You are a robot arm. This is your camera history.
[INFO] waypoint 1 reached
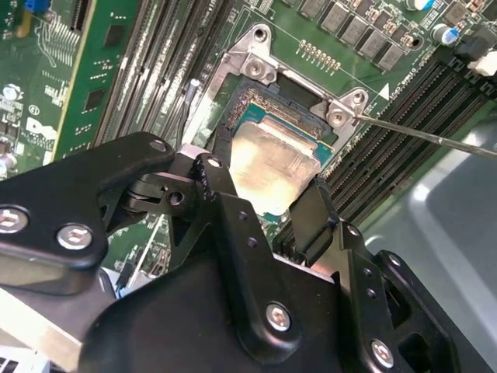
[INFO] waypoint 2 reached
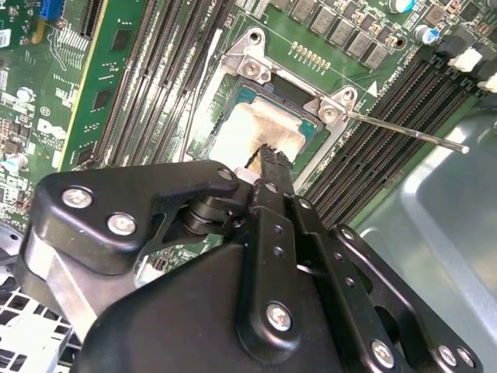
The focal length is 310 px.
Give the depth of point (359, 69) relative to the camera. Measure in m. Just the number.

0.153

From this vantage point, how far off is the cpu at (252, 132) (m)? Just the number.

0.162

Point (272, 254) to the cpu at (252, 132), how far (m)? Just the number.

0.095

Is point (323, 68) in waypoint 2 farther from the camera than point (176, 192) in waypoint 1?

yes

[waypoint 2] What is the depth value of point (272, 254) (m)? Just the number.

0.079

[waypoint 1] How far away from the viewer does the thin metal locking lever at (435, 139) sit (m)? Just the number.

0.105

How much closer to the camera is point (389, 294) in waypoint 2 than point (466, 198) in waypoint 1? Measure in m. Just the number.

0.053

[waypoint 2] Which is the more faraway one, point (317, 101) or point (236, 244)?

point (317, 101)

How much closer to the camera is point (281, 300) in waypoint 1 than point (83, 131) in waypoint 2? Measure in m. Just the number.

0.080

